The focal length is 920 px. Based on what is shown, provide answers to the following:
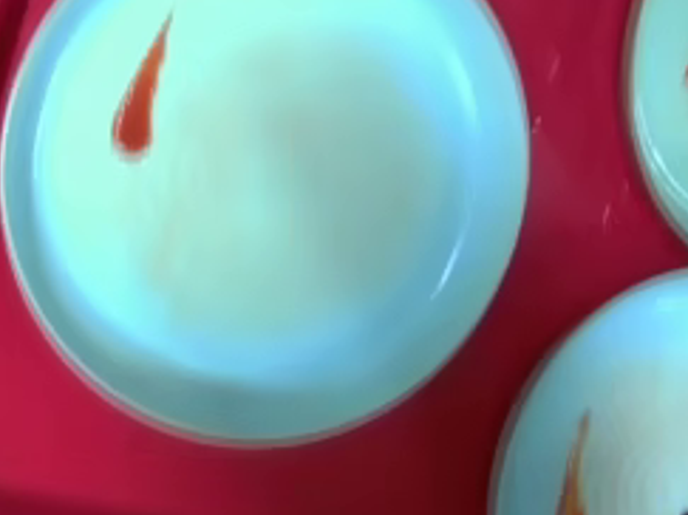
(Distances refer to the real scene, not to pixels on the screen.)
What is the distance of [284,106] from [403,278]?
79 mm

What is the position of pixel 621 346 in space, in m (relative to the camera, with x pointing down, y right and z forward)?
(0.035, 0.108, 0.384)

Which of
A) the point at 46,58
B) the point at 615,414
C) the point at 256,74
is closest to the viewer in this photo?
the point at 46,58

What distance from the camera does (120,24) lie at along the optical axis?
11.61 inches

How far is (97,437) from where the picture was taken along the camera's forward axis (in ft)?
1.049

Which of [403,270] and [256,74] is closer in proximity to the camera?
[256,74]

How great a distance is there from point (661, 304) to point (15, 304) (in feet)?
0.815

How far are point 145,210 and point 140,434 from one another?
0.081m

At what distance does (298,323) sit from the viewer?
34.0 cm

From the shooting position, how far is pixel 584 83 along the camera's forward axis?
365 millimetres

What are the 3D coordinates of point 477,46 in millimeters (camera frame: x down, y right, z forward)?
(-76, 46, 340)

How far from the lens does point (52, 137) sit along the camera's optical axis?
294 millimetres

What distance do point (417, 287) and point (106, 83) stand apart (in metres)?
0.138

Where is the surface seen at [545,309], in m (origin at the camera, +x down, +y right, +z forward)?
(0.020, 0.077, 0.377)

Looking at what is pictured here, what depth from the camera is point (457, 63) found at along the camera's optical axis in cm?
34.1

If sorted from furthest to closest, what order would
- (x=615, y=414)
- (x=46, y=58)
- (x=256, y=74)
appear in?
(x=615, y=414) > (x=256, y=74) > (x=46, y=58)

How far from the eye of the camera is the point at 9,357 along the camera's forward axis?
0.994 ft

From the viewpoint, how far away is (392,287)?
34.9 cm

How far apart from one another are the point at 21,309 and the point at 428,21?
17.5 centimetres

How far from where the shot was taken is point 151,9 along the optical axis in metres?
0.298

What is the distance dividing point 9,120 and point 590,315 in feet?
0.756

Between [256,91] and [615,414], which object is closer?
[256,91]
